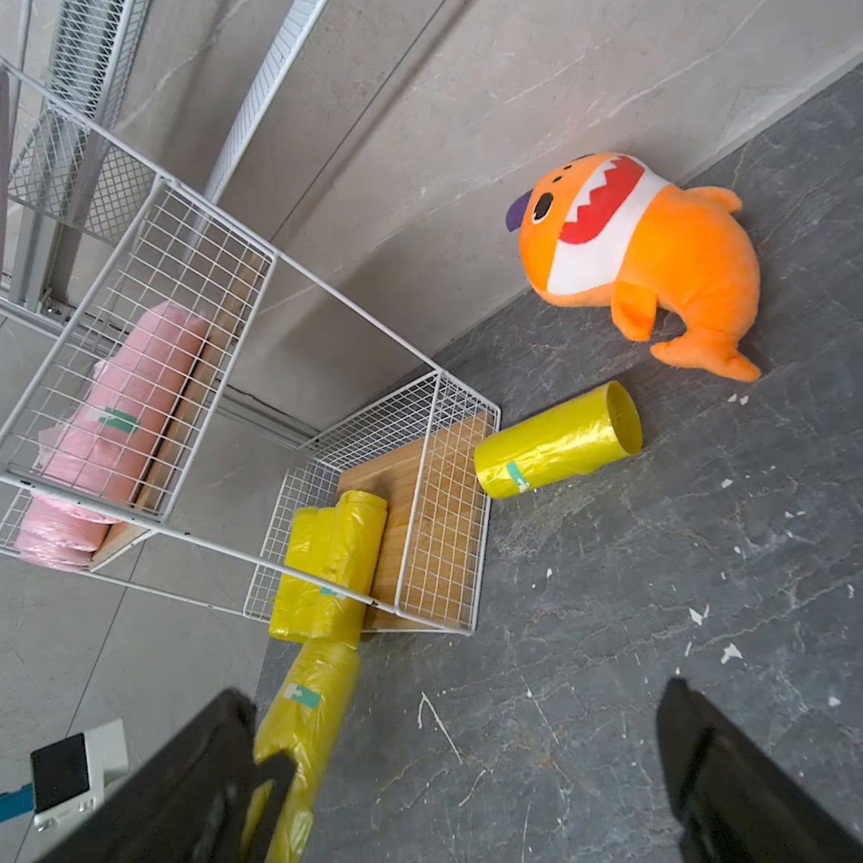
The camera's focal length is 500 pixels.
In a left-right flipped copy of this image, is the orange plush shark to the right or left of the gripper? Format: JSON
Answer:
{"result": "left"}
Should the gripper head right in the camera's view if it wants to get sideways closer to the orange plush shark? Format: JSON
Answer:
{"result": "yes"}
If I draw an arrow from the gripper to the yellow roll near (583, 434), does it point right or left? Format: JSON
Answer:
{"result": "right"}
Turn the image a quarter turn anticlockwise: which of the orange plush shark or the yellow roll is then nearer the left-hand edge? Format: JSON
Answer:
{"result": "the orange plush shark"}
